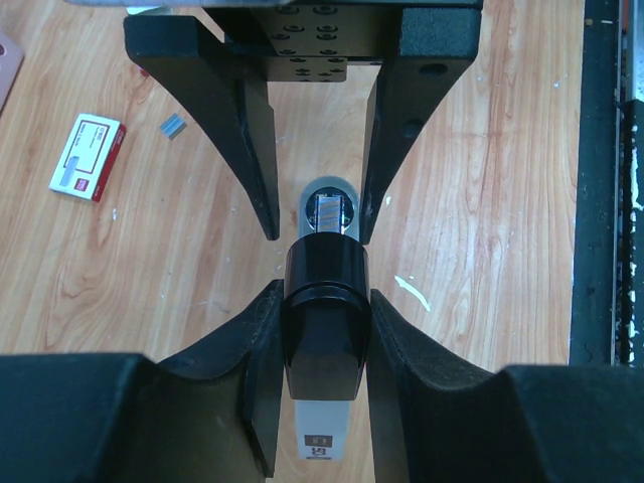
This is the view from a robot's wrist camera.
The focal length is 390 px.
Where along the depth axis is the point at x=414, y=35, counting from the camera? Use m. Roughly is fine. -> Roughly 0.10 m.
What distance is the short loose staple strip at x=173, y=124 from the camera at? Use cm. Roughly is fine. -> It's roughly 33 cm from the lens.
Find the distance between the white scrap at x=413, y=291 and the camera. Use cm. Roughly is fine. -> It's about 28 cm away.
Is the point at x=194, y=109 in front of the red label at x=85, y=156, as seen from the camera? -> Yes.
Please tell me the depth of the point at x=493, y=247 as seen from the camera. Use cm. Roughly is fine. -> Close to 29 cm.
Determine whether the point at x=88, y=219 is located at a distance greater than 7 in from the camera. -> Yes.
